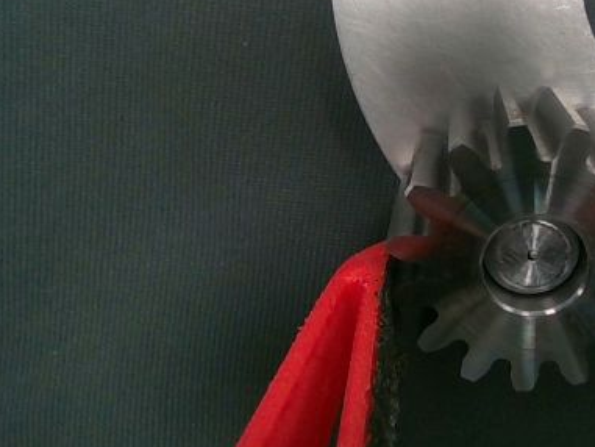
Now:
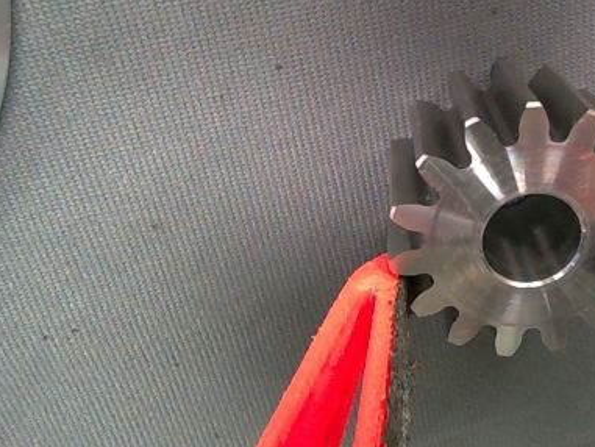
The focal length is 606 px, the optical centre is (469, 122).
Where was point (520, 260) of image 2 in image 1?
moved
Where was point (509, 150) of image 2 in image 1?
moved
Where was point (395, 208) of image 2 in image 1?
moved
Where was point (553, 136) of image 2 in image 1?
moved
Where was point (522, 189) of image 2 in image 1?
moved
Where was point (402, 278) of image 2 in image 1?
on the gripper
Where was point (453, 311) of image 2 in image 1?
on the gripper
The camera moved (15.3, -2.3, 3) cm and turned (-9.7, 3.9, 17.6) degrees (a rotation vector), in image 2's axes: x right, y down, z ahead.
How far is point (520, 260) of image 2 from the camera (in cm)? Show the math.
Match in image 1: it moved, so can't triangulate
Estimated depth ≈ 9.0 cm
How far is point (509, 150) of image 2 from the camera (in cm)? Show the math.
Match in image 1: it moved, so can't triangulate
Estimated depth ≈ 8.2 cm
